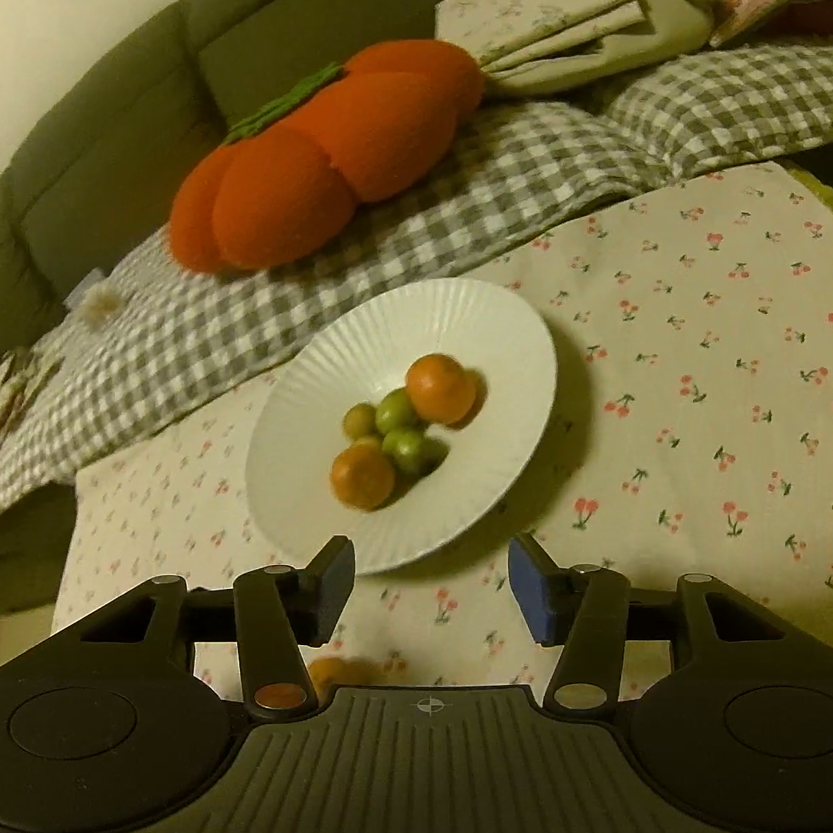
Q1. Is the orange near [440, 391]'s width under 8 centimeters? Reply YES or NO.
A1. YES

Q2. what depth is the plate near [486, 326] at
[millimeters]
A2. Depth: 326 millimeters.

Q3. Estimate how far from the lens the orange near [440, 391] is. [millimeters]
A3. I'd say 296 millimeters.

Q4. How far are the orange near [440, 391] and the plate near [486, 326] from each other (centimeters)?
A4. Straight line: 6.1 centimeters.

